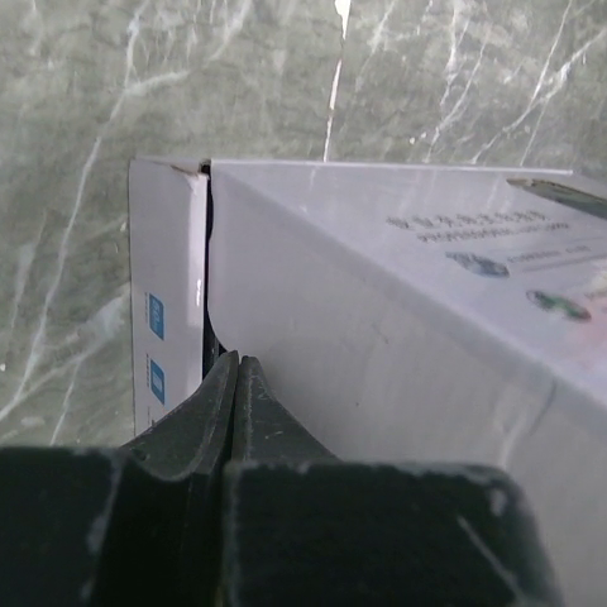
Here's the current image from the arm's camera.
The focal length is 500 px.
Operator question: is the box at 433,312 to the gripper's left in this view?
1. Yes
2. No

2

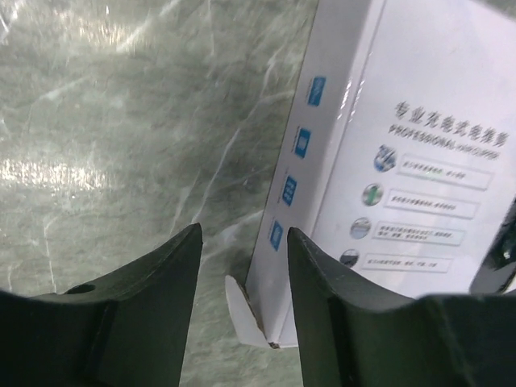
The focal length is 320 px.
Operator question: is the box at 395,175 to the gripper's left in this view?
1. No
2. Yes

1

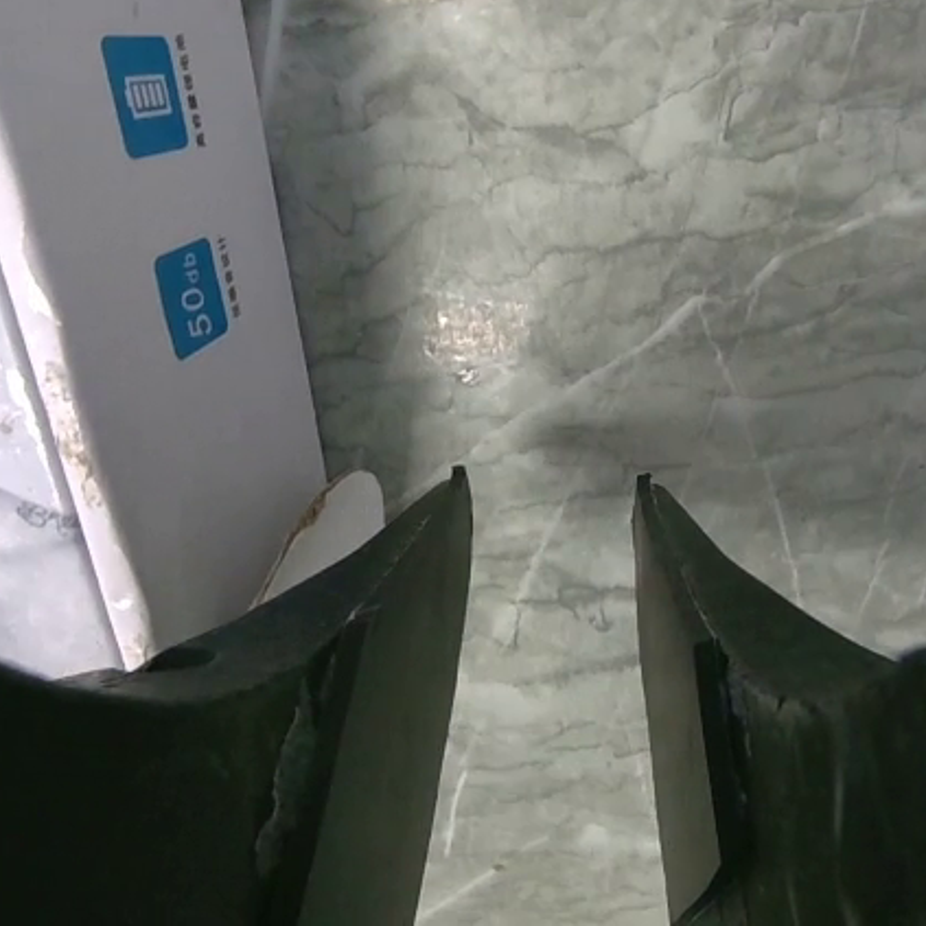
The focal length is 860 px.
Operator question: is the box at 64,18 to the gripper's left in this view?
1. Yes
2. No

1

